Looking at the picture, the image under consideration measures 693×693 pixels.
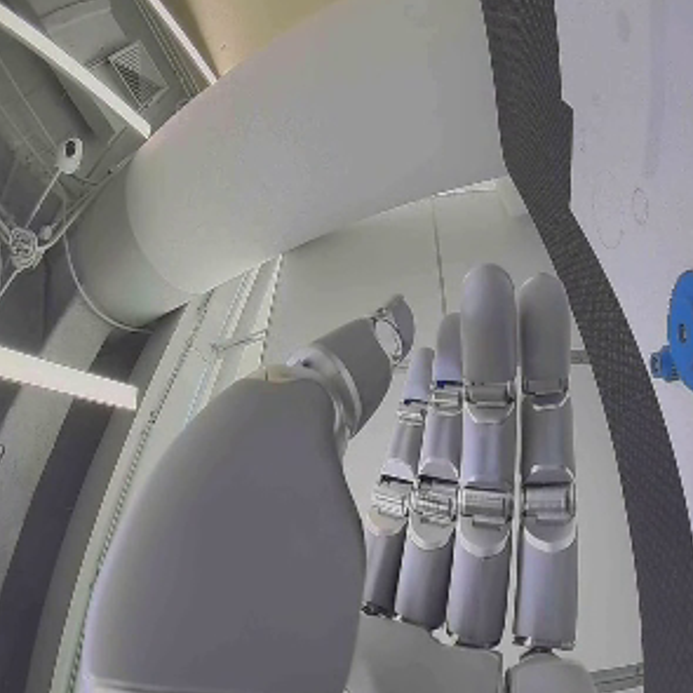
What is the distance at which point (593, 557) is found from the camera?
0.618 m

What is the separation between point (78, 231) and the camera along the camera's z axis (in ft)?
4.326

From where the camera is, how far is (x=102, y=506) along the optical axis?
958mm

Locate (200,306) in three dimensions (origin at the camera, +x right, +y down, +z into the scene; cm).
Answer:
(-77.0, -19.3, 162.3)

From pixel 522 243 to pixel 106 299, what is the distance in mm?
1957

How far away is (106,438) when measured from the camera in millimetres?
1202

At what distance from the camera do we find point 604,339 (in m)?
0.295

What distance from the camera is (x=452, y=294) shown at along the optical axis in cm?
120.6

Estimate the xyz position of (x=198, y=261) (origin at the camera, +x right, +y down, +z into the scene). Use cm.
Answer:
(-63.5, -31.5, 131.7)

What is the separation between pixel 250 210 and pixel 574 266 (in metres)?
1.073

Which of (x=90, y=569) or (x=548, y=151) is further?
(x=90, y=569)

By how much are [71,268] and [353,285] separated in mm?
1419

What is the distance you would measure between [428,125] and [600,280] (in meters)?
0.789

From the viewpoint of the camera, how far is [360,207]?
3.698 feet

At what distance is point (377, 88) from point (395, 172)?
0.232 meters

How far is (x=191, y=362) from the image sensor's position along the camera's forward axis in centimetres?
151.1

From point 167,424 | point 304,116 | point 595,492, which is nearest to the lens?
point 595,492

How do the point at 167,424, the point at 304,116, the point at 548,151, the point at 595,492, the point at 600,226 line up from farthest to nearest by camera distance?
the point at 167,424, the point at 304,116, the point at 595,492, the point at 548,151, the point at 600,226

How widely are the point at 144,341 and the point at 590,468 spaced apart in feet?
6.731

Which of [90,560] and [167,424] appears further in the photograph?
[167,424]

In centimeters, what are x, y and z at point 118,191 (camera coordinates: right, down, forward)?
(-102.0, -62.2, 122.6)

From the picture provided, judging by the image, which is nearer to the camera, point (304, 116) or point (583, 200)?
point (583, 200)

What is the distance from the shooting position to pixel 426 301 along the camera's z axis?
122.9 centimetres
